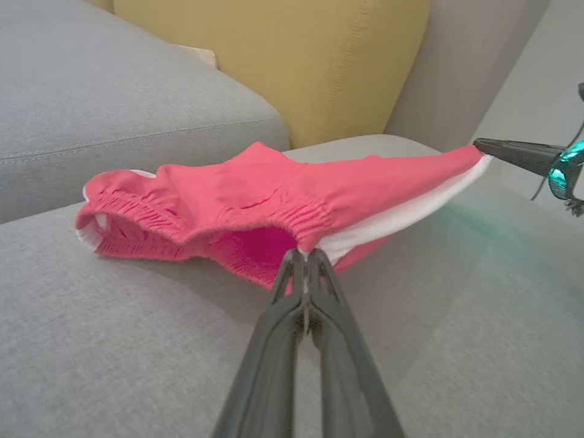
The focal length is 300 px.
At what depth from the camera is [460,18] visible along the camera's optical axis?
26.39 inches

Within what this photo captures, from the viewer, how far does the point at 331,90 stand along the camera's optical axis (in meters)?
0.628

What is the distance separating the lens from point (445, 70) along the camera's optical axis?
0.724m

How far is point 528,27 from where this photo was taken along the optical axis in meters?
0.701

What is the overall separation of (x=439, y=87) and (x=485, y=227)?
0.534m

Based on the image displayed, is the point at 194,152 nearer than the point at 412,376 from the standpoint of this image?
No

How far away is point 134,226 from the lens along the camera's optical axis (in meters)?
0.196

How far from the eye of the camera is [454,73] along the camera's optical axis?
28.07 inches

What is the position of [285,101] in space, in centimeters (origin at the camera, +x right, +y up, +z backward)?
(-1.6, 26.9, -69.5)

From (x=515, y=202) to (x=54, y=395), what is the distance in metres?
0.598

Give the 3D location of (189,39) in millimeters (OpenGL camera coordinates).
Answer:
(-295, 516, -878)

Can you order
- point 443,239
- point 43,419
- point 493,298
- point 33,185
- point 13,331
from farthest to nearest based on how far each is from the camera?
point 33,185 > point 443,239 > point 493,298 > point 13,331 > point 43,419

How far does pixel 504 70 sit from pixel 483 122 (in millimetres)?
179

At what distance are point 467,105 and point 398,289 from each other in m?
0.685

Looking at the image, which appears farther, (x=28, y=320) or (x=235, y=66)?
(x=235, y=66)

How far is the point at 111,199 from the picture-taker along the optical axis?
7.47 inches

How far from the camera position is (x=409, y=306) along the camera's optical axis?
221 mm

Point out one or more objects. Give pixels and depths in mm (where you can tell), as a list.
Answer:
- red garment (255,188)
- sofa (98,340): 158 mm
